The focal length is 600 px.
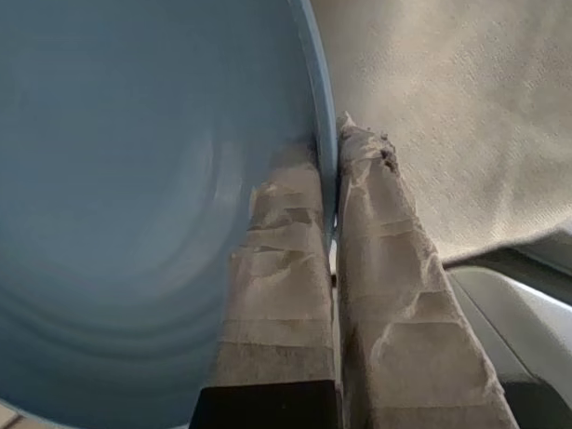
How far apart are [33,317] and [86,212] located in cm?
4.2

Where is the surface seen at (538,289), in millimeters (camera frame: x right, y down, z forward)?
(169, 50, 406)

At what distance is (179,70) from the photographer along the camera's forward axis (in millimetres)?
162

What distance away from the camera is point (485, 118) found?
5.56 inches

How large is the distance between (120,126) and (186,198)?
0.031 metres

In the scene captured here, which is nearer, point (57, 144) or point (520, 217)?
point (520, 217)

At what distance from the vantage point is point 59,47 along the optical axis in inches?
7.04

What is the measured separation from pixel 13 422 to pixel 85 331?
10.3 cm

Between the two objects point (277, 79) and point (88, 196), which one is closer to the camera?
point (277, 79)

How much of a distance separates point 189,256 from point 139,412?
0.163 ft

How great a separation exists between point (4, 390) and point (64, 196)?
0.214ft

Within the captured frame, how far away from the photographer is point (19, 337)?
8.06 inches

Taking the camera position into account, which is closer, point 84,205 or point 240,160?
point 240,160

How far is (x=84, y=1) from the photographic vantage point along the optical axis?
0.166 metres

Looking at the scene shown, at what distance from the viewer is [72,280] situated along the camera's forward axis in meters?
0.207

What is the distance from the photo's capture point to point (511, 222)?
0.511 ft

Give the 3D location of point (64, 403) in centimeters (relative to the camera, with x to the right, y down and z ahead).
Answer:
(-7.0, 6.0, 19.3)

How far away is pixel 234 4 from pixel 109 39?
0.159 ft

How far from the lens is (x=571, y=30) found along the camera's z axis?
0.124 meters

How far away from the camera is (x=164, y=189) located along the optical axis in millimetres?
186

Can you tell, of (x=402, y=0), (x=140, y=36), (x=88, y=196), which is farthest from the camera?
(x=88, y=196)

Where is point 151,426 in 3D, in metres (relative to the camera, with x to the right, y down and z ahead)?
(-0.040, 0.063, 0.181)

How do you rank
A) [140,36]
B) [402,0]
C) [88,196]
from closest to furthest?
[402,0], [140,36], [88,196]
